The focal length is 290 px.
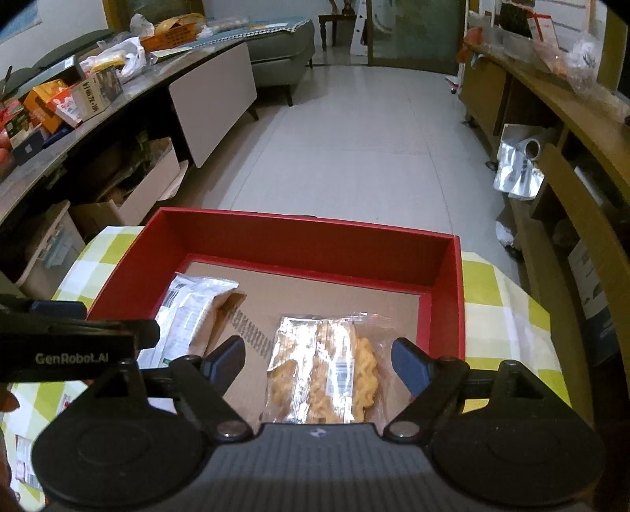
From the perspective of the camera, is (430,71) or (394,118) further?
(430,71)

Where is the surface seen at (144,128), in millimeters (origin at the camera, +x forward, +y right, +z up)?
(587, -443, 374)

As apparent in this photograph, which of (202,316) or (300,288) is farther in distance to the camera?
(300,288)

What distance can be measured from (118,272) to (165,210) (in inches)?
3.14

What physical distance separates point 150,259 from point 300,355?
179 millimetres

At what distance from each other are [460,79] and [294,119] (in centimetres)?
113.8

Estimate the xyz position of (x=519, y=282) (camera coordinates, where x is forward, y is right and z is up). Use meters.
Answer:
(0.564, 0.469, -0.018)

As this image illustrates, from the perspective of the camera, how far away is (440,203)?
0.737 m

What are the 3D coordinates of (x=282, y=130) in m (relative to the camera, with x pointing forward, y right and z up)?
(1.065, -0.139, 0.572)

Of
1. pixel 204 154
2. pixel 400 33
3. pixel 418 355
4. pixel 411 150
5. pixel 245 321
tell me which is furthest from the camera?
pixel 400 33

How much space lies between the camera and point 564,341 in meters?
0.338

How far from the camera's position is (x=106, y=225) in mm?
510

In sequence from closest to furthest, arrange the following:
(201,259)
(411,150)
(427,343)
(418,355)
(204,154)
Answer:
(418,355), (427,343), (201,259), (204,154), (411,150)

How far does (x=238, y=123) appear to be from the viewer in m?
1.153

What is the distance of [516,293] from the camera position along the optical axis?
26.5 cm

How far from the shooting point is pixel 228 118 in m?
0.865

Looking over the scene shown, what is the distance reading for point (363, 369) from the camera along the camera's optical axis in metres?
0.192

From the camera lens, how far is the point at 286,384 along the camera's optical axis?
188 mm

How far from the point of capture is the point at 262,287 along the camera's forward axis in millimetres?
275

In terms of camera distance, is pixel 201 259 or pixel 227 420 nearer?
pixel 227 420

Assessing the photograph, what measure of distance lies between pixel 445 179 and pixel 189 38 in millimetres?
1403

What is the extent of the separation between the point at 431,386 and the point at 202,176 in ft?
3.257

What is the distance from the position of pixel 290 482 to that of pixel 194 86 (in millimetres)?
870
